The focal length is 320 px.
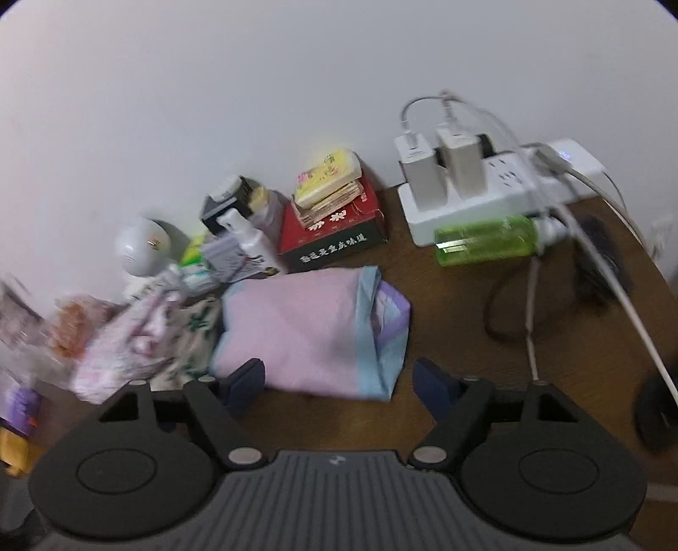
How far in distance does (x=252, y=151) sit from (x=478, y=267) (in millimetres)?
251

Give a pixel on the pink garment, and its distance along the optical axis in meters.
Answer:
(296, 330), 0.248 meters

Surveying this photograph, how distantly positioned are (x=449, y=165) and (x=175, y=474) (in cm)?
27.5

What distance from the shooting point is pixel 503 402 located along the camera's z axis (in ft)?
0.25

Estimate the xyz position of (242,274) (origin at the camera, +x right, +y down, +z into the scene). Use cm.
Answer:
(-10.8, -1.6, 33.1)

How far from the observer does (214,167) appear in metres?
0.32

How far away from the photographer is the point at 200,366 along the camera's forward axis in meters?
0.28

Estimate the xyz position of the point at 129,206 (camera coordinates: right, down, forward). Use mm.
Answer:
(-284, -110, 341)

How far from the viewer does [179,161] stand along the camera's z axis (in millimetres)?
303

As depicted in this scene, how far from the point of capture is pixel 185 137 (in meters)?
0.28

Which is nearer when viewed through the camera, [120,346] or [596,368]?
[596,368]

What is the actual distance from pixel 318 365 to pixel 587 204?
285mm

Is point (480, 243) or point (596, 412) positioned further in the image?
point (480, 243)

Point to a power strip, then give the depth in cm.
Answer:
(487, 198), 24.2 cm

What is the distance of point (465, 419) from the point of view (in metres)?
0.07

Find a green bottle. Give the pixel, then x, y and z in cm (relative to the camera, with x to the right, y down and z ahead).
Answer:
(487, 239), at (11.6, -3.9, 22.7)

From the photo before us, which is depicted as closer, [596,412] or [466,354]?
[596,412]

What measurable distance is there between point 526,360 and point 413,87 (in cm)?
25.4

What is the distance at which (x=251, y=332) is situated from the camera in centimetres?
26.5

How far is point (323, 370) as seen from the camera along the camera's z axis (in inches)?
8.88
